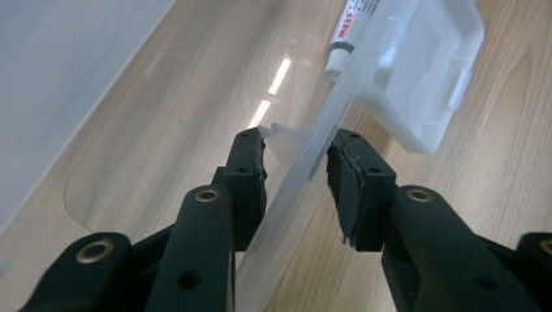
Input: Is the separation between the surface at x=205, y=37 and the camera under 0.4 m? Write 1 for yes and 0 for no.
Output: 1
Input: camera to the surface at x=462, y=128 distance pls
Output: 0.168 m
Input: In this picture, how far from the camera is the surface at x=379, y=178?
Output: 0.075 m
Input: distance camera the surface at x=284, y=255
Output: 0.165 m
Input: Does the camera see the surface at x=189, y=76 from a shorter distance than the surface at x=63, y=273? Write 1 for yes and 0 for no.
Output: 0
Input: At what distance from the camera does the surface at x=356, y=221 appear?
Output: 0.080 m
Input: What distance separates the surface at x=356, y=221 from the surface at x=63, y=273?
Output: 0.068 m
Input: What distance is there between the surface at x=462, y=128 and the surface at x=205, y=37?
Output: 0.196 m
